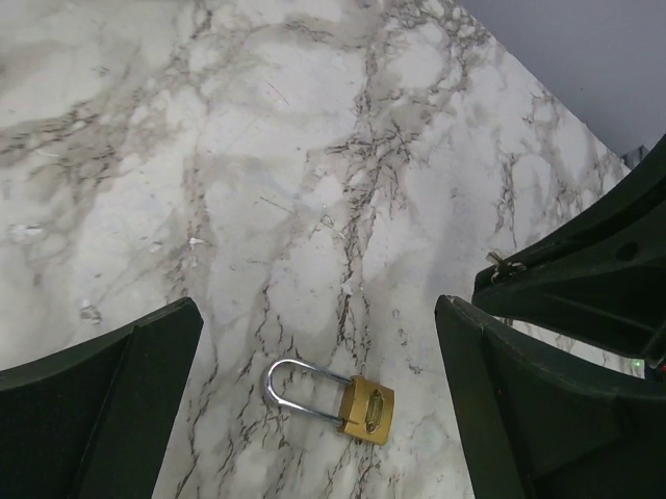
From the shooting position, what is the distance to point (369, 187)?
0.927 ft

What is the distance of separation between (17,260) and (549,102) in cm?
51.8

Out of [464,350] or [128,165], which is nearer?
[464,350]

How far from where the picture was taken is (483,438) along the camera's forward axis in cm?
10.6

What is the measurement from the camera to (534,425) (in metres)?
0.08

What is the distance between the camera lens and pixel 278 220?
238 mm

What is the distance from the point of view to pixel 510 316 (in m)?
0.22

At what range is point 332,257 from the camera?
0.813 ft

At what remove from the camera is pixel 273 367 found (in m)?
0.20

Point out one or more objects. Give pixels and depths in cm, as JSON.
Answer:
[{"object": "gold lock", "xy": [369, 409], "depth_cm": 21.3}]

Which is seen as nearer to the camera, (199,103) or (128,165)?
(128,165)

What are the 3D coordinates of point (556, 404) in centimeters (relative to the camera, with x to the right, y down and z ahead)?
(3.9, 2.6, 7.1)

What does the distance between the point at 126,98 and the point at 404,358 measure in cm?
21.5

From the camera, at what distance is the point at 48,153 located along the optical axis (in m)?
0.19

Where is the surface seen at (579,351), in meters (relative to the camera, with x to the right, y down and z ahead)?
(0.204, 0.082, 0.340)

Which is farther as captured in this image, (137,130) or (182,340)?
(137,130)

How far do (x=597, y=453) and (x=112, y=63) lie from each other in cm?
26.2

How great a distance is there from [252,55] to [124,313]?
0.610ft
